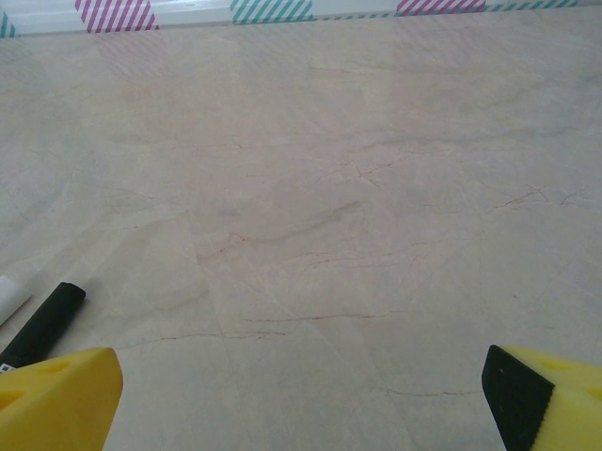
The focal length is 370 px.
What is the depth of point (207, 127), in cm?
27.4
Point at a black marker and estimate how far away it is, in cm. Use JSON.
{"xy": [44, 328], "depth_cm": 16.9}
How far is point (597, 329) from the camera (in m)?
0.16
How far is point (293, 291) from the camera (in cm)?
18.1
